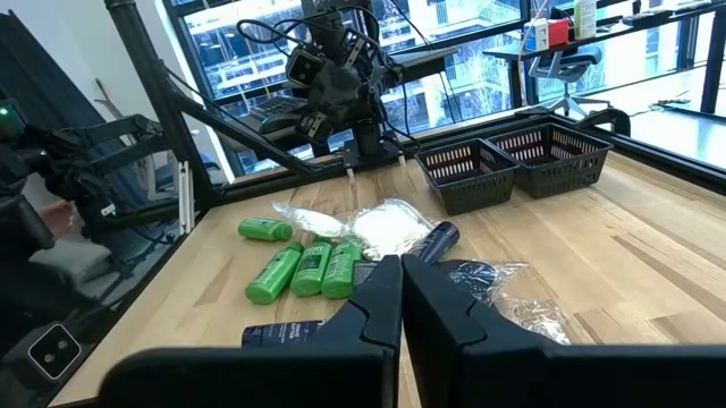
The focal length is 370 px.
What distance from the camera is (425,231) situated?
449 mm

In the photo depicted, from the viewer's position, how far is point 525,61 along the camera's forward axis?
246.0 cm

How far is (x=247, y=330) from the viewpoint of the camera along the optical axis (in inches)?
13.26

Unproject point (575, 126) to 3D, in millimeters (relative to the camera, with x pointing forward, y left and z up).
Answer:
(639, -357, 135)

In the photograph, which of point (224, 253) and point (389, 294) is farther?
point (224, 253)

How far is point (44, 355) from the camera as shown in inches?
14.10

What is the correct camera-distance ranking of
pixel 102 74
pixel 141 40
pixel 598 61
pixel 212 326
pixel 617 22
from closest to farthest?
pixel 212 326 → pixel 141 40 → pixel 617 22 → pixel 102 74 → pixel 598 61

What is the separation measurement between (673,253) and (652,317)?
9.5cm

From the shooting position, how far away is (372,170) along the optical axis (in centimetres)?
74.8

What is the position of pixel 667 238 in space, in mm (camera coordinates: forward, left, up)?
(360, -293, -34)

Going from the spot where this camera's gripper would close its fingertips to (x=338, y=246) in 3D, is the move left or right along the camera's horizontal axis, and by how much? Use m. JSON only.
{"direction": "left", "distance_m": 0.050}

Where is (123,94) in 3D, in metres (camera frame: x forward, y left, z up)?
(2.830, 1.924, 0.848)

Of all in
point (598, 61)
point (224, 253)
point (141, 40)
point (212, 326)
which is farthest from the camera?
point (598, 61)

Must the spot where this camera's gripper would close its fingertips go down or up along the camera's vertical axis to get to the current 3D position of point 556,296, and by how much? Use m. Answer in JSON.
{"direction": "down", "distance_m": 0.064}

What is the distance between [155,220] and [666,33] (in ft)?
14.383

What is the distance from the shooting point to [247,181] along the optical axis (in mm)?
801

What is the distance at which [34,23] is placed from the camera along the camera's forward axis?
2420 mm

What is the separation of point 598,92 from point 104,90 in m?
4.360

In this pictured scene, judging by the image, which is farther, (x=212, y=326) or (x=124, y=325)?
(x=124, y=325)

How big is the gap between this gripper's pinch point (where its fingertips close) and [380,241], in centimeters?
32.9

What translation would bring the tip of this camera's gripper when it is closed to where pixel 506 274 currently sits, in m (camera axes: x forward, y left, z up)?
(0.247, -0.121, -0.050)

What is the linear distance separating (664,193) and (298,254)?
44.6 centimetres

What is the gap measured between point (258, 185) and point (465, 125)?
0.472m

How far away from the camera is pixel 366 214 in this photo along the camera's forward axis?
471 mm

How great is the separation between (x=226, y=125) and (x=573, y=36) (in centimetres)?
228.4

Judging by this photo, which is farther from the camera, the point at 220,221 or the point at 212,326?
the point at 220,221

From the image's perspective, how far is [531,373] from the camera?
3.8cm
